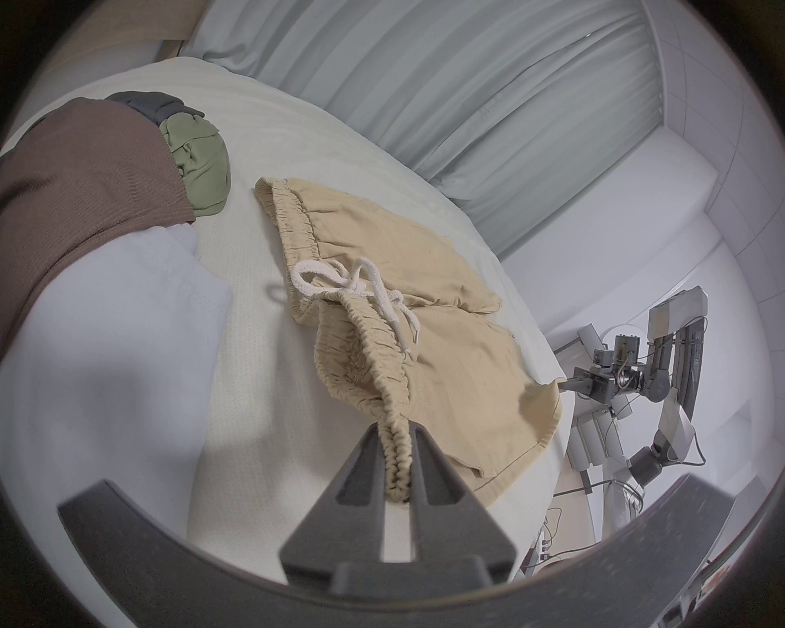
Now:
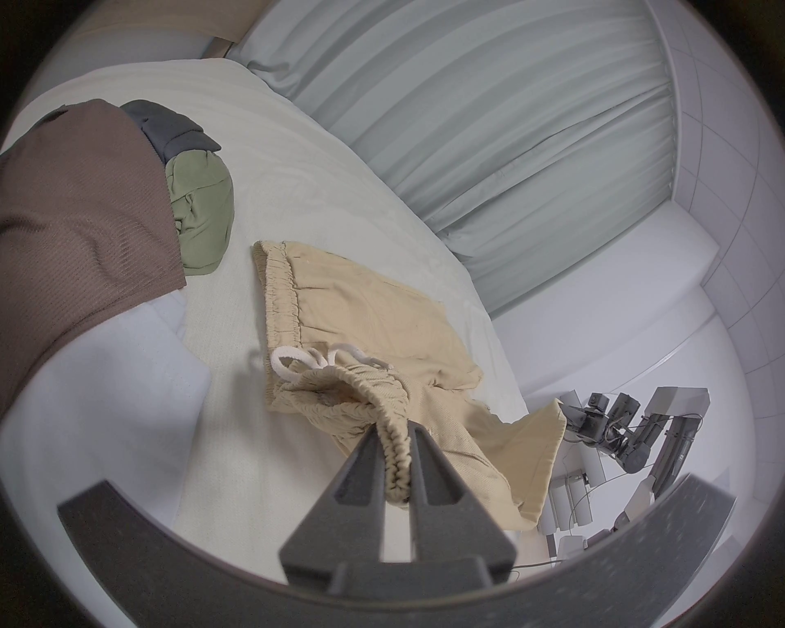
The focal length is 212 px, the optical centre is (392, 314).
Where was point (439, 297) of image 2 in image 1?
[444, 234]
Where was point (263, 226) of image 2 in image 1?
[260, 173]
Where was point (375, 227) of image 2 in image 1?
[368, 173]
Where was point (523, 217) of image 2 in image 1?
[515, 152]
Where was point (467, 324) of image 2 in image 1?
[476, 260]
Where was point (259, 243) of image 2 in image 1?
[261, 180]
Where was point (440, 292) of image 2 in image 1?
[444, 231]
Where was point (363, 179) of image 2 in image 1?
[345, 135]
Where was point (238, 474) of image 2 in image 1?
[272, 393]
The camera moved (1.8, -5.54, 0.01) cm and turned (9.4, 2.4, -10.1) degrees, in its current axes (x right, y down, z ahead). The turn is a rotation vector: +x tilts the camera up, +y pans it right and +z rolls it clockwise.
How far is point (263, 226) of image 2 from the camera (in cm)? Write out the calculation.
In image 1: (260, 173)
Lens distortion: too large to triangulate
Estimated depth ≈ 22.1 cm
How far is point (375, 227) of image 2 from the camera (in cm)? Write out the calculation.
In image 1: (368, 173)
Lens distortion: too large to triangulate
Estimated depth ≈ 50.4 cm
